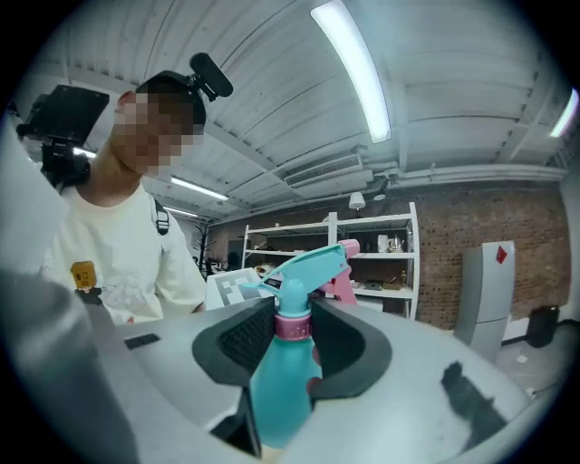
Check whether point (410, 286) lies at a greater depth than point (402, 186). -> No.
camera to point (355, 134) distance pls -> Approx. 1.5 m.
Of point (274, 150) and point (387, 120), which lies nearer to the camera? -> Point (387, 120).
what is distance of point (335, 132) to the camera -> Approx. 1.5 m.
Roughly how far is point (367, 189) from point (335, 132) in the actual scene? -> Approx. 1.1 m.
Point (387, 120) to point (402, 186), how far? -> Approx. 1.4 m.
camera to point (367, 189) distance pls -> Approx. 2.2 m.
